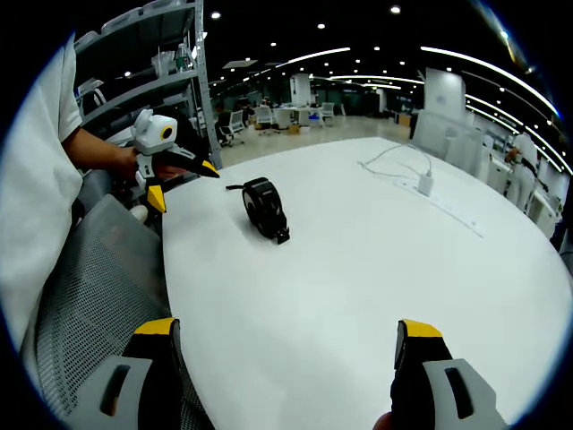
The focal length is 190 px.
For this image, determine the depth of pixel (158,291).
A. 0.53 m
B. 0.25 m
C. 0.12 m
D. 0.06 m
B
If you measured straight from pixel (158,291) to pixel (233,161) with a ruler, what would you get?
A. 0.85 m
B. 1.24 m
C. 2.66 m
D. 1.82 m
C
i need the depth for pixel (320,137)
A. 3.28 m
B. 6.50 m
A
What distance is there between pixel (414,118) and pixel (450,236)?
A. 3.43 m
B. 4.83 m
B
